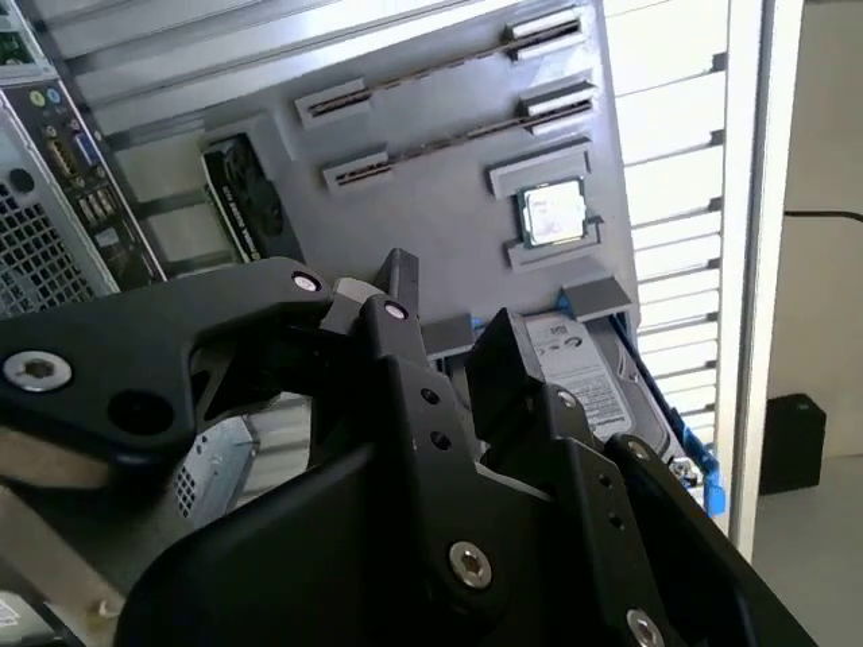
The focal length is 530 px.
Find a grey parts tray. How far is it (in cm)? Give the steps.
Location: (418, 140)
Edge pixels: (431, 34), (466, 313)
Size in the image = sqrt((466 - 431)**2 + (313 - 34)**2) = 281 px
Actual size ~ 16.0 cm
Depth = focal length * actual size / size in the image = 530 * 16.0 / 281 = 30.2 cm
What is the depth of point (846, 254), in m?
1.155
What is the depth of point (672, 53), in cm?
27.7
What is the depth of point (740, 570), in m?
0.089
